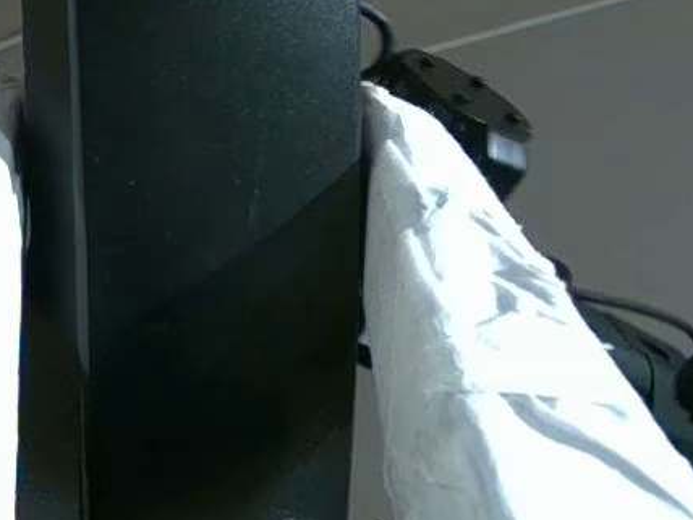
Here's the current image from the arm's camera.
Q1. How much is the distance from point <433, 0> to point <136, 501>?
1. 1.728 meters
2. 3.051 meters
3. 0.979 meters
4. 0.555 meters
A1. 3

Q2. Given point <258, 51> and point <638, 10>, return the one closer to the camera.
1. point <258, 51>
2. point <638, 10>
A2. 1

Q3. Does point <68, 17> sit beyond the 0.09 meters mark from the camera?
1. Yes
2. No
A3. 1

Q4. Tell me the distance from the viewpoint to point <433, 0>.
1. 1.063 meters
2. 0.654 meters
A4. 1

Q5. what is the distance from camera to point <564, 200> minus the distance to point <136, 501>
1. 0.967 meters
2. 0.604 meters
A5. 1

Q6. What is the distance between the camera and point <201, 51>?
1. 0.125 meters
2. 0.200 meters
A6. 1

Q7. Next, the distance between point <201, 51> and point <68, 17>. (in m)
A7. 0.017 meters

